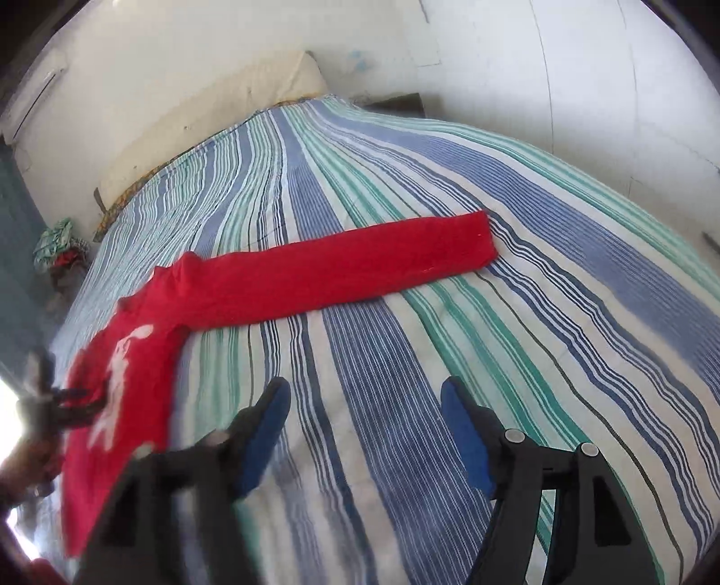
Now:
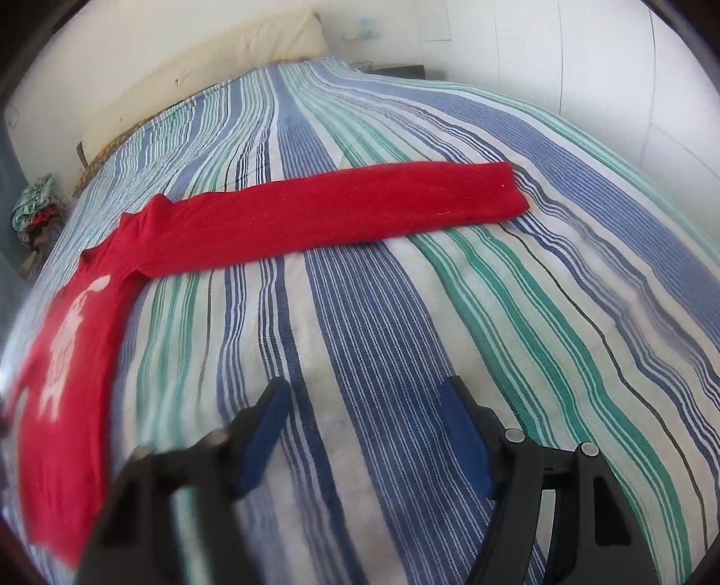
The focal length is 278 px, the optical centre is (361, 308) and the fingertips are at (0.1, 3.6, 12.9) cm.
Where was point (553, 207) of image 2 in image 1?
[522, 247]
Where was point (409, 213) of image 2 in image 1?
[401, 271]
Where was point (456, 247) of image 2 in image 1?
[436, 297]
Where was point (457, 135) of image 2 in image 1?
[442, 187]
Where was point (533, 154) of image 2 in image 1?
[507, 197]
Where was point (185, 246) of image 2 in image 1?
[220, 302]
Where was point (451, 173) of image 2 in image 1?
[436, 228]
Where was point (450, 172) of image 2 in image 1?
[435, 228]
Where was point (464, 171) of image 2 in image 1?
[446, 226]
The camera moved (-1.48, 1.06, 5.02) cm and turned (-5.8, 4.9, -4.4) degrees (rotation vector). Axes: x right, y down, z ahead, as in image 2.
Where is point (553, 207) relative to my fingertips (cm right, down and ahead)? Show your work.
In image 1: (522, 247)
Lens distortion: too large to triangulate
Depth: about 14.8 cm
Right of the camera: about 13.2 cm
Down from the camera: about -7.0 cm
From the fingertips = (right, down, depth) - fingertips = (13.2, -7.0, 14.8) - (0.1, 3.6, 12.9) = (13.1, -10.6, 1.9) cm
Between the fingers? no
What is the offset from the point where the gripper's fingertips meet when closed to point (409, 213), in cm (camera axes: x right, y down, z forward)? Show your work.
In image 1: (401, 271)
Lens distortion: too large to triangulate
Depth: about 16.8 cm
Right of the camera: about 3.1 cm
Down from the camera: about -6.0 cm
From the fingertips = (right, down, depth) - fingertips = (3.1, -6.0, 16.8) - (0.1, 3.6, 12.9) = (3.0, -9.6, 3.9) cm
Between the fingers? no
